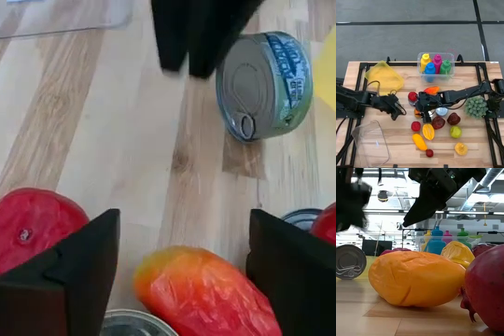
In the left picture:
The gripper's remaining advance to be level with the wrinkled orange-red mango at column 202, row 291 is 4 centimetres.
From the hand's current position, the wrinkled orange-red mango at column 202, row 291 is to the right.
